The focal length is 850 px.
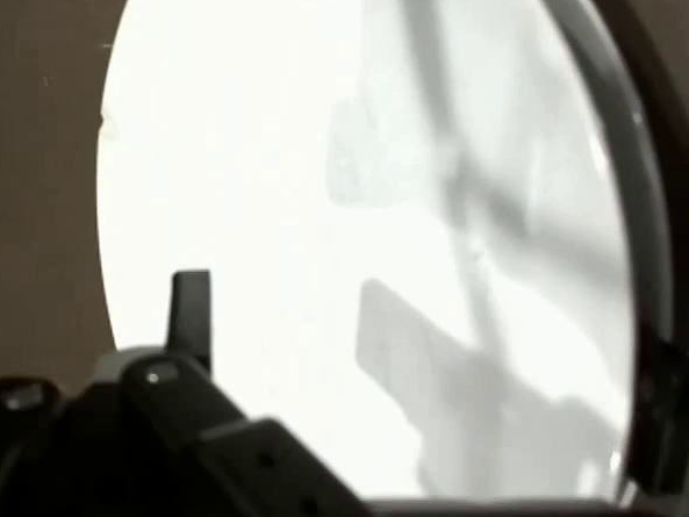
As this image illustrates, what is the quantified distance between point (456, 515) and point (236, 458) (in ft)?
0.084

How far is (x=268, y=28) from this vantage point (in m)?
0.217

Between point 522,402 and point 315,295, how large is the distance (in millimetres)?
68

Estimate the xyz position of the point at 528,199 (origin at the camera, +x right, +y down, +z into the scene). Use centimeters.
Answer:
(3.5, -1.1, 17.0)

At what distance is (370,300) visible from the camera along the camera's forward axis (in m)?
0.212

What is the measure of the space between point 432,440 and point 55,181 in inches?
10.10

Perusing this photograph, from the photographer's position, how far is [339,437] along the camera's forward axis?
224 millimetres

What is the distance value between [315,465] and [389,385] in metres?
0.116

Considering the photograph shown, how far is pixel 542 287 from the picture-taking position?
17.1 cm

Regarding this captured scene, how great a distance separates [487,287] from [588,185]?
0.112 feet

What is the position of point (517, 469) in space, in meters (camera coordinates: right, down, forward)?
(0.034, 0.042, 0.179)

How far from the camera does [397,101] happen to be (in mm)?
193

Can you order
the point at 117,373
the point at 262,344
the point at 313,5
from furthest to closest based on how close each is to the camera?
1. the point at 262,344
2. the point at 313,5
3. the point at 117,373

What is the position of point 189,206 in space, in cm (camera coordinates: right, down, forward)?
(-4.7, -1.6, 25.2)

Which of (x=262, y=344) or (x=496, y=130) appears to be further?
(x=262, y=344)

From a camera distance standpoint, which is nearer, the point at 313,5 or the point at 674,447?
the point at 674,447

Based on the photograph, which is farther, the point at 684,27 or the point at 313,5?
the point at 313,5

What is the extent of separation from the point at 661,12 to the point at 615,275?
4.9cm

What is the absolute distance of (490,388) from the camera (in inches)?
7.27

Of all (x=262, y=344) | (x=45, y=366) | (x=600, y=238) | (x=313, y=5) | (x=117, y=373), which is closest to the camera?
(x=117, y=373)

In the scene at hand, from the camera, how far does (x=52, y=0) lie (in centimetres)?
36.0

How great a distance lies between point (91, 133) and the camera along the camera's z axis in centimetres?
35.2

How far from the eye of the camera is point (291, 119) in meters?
0.220
